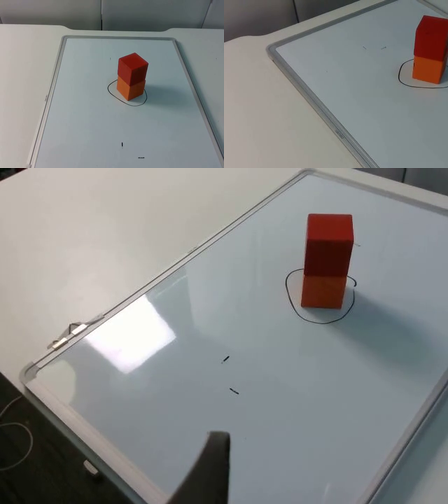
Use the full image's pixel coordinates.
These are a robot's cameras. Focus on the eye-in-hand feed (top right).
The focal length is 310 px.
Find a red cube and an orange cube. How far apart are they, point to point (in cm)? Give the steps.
Red cube: at (433, 35), depth: about 49.9 cm
Orange cube: at (430, 69), depth: about 54.5 cm
Offset across the image: about 4.5 cm
Depth offset = 54.5 - 49.9 = 4.6 cm
Total distance = sqrt(offset across the image^2 + depth offset^2) = sqrt(4.5^2 + 4.6^2) = 6.4 cm
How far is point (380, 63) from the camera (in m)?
0.611
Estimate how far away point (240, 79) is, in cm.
59.6
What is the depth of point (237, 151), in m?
0.484
